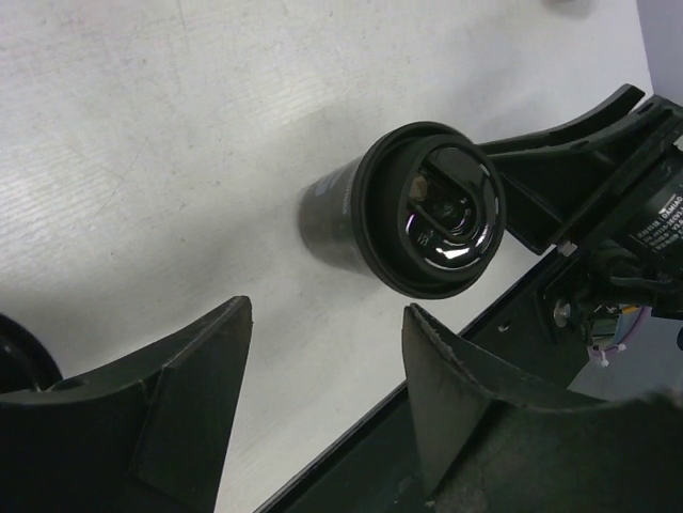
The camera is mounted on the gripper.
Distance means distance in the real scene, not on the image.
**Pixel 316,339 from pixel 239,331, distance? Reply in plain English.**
About 15.2 cm.

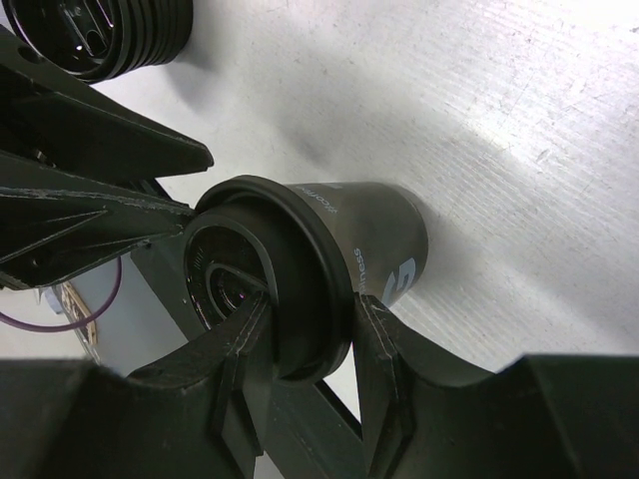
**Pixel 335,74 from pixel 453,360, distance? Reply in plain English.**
About 18.9 cm.

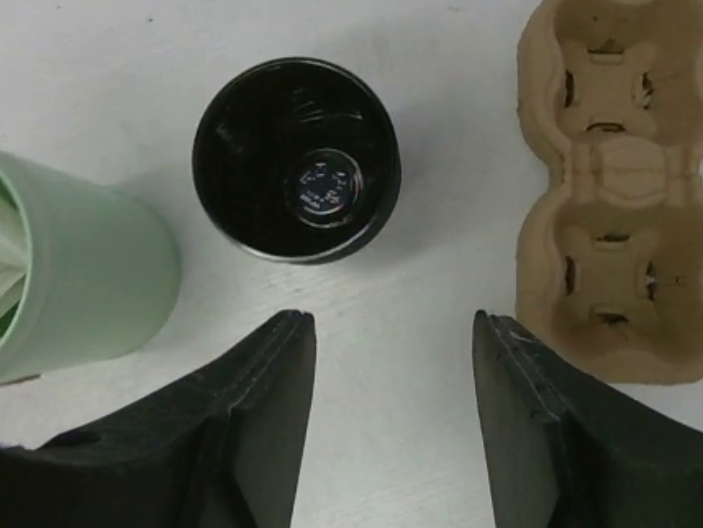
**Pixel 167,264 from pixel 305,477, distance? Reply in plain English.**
About 15.1 cm.

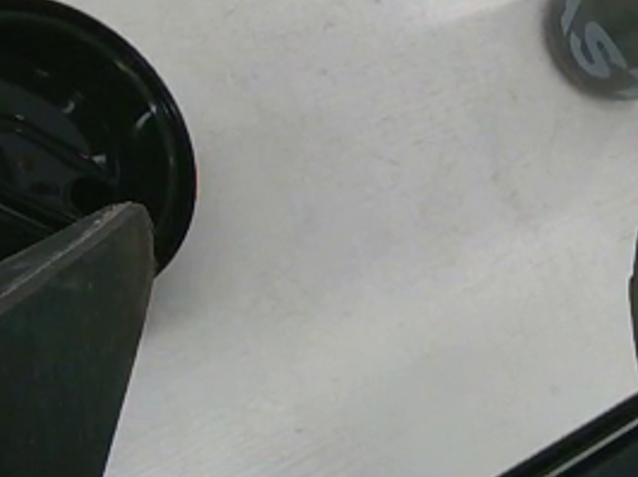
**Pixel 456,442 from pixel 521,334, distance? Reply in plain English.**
About 5.0 cm.

